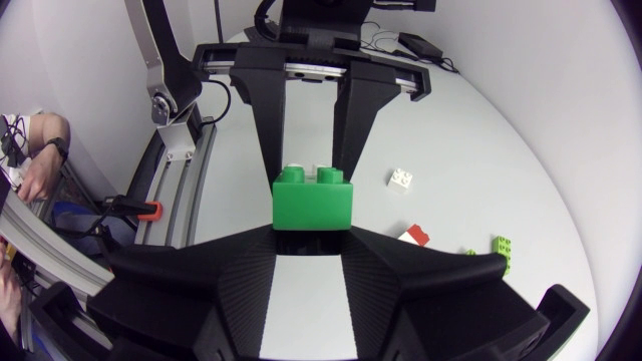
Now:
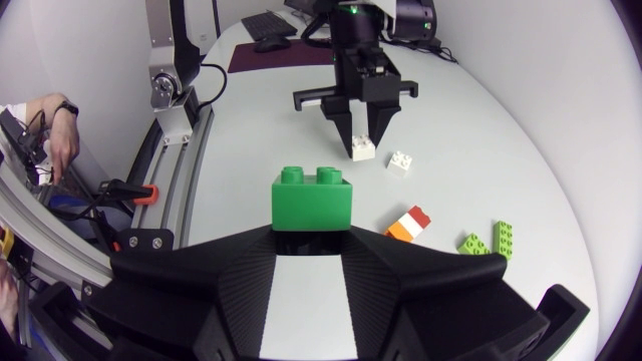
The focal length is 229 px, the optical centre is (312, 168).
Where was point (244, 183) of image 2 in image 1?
[246, 200]
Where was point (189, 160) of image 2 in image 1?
[192, 178]
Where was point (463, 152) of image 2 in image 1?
[464, 167]
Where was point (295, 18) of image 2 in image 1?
hidden
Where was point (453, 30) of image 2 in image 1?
[455, 38]
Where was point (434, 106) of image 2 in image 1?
[435, 120]
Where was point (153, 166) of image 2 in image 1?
[157, 182]
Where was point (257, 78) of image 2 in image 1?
hidden
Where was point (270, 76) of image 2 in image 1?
hidden
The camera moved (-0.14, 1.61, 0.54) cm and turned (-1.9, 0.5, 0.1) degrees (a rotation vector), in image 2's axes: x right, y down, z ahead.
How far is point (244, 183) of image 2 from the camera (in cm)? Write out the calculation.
Match in image 1: (246, 200)
Lens distortion: small
With the camera's turn undone = (246, 200) rotated by (1.9, -0.5, -0.1) degrees = (244, 192)
Disparity in y = 192 - 183 = 9 px, too small to triangulate
Estimated depth: about 32.9 cm
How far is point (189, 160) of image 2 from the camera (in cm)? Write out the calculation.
Match in image 1: (192, 178)
Lens distortion: too large to triangulate
Estimated depth: about 30.6 cm
